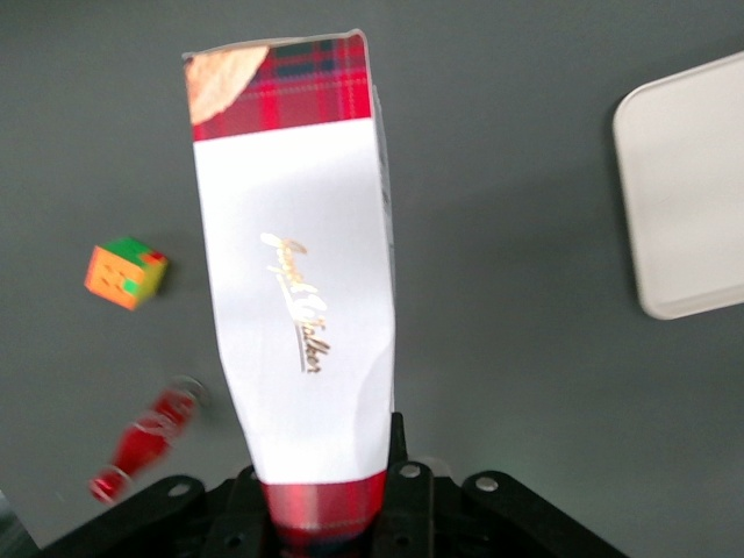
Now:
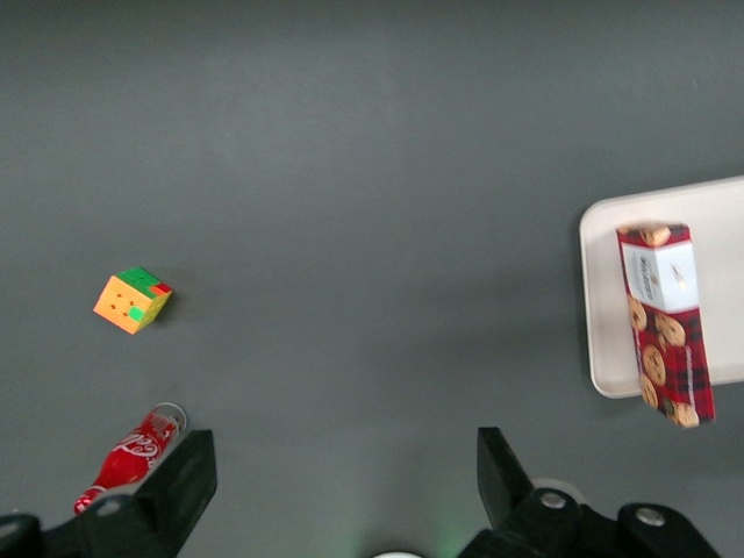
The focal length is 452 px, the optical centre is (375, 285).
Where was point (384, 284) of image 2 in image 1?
[394, 219]
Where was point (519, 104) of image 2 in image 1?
out of view
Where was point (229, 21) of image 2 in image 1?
out of view
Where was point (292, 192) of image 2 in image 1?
hidden
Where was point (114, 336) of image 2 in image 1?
[112, 313]
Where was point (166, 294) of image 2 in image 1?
[160, 262]
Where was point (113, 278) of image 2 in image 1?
[98, 249]
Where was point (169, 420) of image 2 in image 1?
[186, 394]
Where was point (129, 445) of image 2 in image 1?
[145, 424]
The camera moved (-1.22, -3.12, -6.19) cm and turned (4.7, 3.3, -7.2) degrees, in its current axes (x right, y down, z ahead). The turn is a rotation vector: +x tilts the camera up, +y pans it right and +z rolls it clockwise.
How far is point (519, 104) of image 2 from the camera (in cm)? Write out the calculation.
In image 1: out of view, so can't triangulate
Depth by eye: about 53.4 cm
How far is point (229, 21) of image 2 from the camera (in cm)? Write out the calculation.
In image 1: out of view, so can't triangulate
Depth by eye: about 52.7 cm
